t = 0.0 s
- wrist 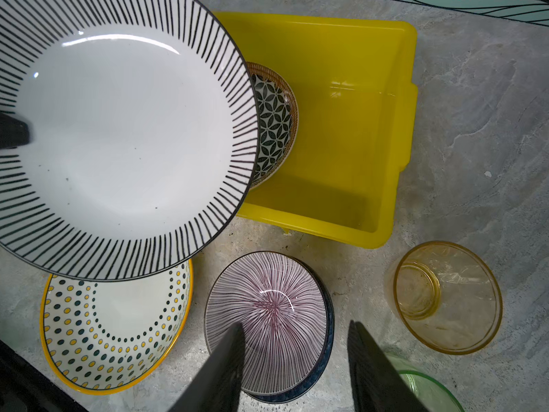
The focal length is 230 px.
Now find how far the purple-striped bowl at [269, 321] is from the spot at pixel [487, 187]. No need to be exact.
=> Estimated: 310 millimeters.
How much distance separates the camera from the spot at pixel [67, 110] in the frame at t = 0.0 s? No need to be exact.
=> 194 millimeters.
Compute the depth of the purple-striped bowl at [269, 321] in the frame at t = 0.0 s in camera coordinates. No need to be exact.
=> Maybe 253 millimeters.
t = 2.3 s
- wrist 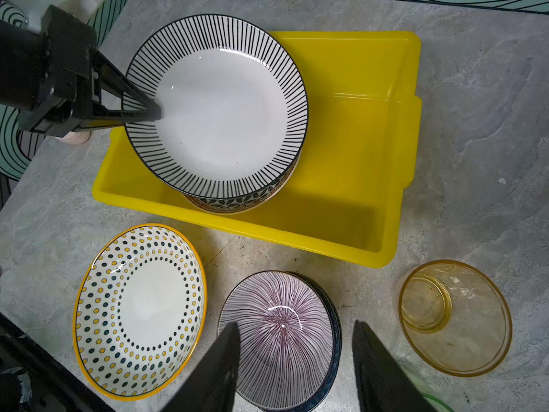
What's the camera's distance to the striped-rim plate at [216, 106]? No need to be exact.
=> It's roughly 297 millimeters from the lens.
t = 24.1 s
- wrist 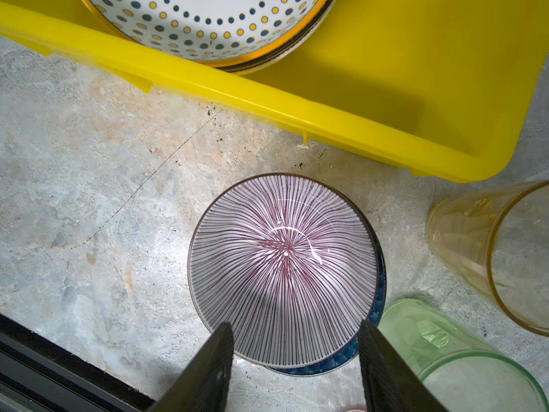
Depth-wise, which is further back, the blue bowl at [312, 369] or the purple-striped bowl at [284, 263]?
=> That would be the purple-striped bowl.
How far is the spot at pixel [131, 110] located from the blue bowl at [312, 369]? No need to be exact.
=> Somewhere around 259 millimeters.
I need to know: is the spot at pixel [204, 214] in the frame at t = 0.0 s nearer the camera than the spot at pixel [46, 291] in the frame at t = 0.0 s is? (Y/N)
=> Y
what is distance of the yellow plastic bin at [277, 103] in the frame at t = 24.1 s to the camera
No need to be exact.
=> Looks like 121 millimeters.
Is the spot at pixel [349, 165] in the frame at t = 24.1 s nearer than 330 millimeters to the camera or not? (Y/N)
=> Y
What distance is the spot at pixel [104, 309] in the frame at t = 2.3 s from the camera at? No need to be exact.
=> About 367 millimeters from the camera.
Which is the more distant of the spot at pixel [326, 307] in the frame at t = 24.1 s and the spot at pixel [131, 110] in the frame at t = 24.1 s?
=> The spot at pixel [131, 110] in the frame at t = 24.1 s.
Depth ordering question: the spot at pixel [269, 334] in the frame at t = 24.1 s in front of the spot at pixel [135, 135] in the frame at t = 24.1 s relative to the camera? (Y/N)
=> Y
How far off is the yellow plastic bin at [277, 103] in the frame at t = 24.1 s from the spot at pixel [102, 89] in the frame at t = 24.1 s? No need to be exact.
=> Somewhere around 211 millimeters.
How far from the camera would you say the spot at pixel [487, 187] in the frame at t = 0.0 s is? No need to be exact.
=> I'd say 273 millimeters.
